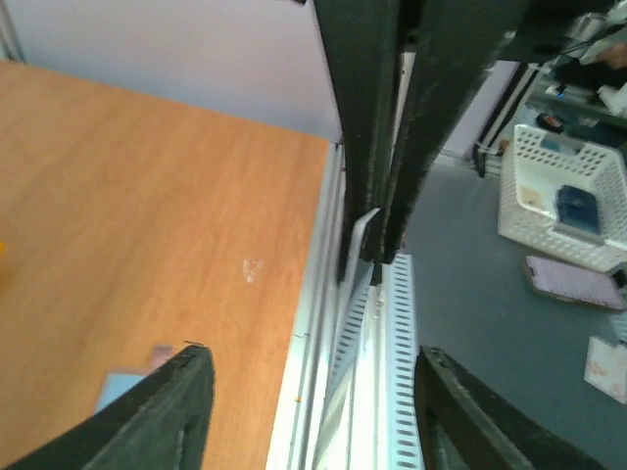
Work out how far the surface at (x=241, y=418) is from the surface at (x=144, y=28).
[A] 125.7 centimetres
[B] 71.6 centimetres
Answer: [B] 71.6 centimetres
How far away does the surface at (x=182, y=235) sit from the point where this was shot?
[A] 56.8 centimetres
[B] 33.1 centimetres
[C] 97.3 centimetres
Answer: [A] 56.8 centimetres
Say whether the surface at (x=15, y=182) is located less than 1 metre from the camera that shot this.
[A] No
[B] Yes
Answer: [B] Yes
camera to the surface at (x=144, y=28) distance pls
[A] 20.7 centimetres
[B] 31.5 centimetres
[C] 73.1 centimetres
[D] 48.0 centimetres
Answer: [C] 73.1 centimetres
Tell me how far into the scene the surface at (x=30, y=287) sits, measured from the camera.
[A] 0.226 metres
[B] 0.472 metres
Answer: [B] 0.472 metres
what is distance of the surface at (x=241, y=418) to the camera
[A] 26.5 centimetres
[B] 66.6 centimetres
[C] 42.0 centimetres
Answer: [C] 42.0 centimetres
